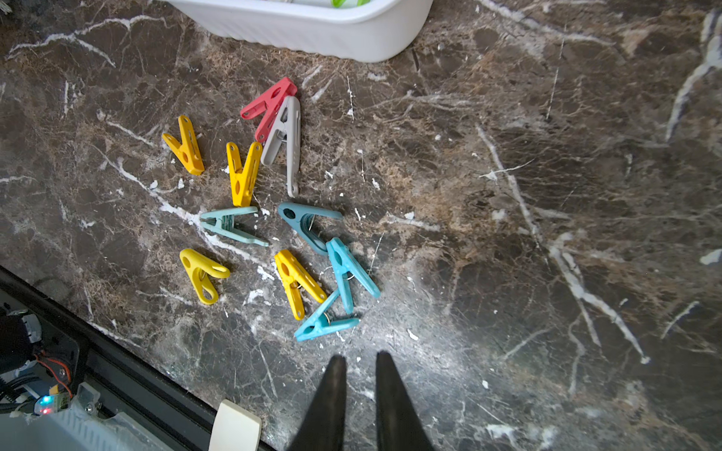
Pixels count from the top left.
> Sweeping your eyes across the image from left to right, which do you reach first, the light-blue clothespin at pixel (317, 326) or the yellow clothespin at pixel (186, 151)?
the yellow clothespin
> When the gripper slides sideways to push the yellow peg at pixel (199, 265), which side of the gripper leads, right or left, from the camera's view?
left
> If the camera image is displayed rotated a half-turn, which side, left or right, would the yellow peg at pixel (199, 265) be on relative to the light-blue clothespin at pixel (317, 326)?
right
> Which side of centre, right or left, is the only one the yellow clothespin at pixel (186, 151) is present in?
left
